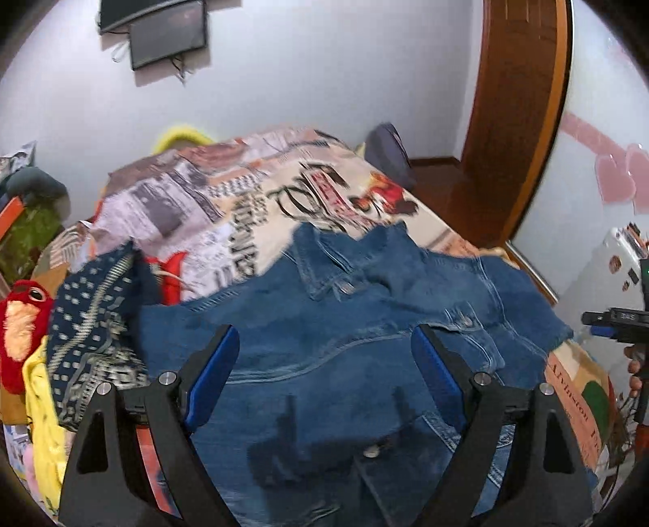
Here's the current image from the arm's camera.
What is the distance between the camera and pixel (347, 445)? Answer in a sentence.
The depth of pixel (347, 445) is 159 millimetres.
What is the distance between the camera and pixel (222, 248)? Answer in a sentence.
The depth of pixel (222, 248) is 373 millimetres.
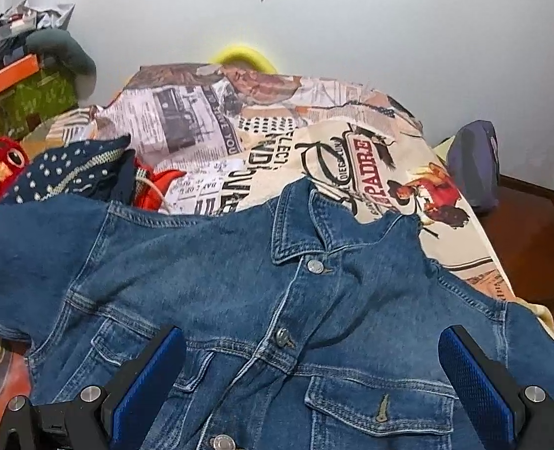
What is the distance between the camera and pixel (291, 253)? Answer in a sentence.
The depth of pixel (291, 253) is 306 millimetres.
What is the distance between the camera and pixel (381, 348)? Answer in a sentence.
The depth of pixel (381, 348) is 254 millimetres.
